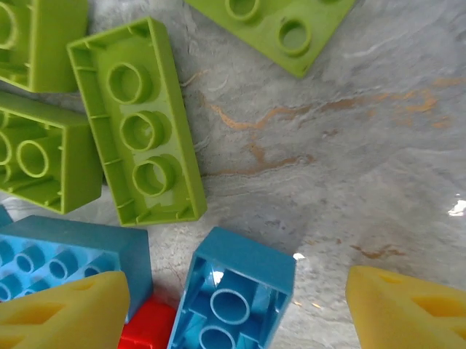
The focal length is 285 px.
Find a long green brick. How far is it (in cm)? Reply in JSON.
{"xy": [139, 123], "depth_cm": 9.8}
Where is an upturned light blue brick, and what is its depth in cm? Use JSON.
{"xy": [237, 291], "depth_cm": 8.7}
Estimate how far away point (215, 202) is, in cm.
10.6
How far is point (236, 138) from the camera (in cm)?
9.8
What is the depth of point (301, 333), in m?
0.111
